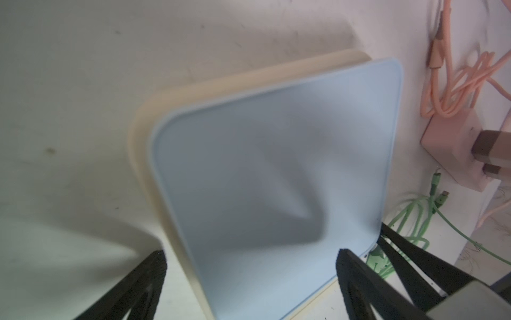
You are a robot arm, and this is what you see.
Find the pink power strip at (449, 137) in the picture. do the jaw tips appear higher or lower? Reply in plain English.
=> In the picture, the jaw tips appear lower than the pink power strip at (449, 137).
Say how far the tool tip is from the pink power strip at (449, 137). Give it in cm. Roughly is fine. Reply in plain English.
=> The pink power strip at (449, 137) is 23 cm away.
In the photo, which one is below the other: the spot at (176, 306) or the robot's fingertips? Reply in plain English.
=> The spot at (176, 306) appears below the robot's fingertips in the photo.
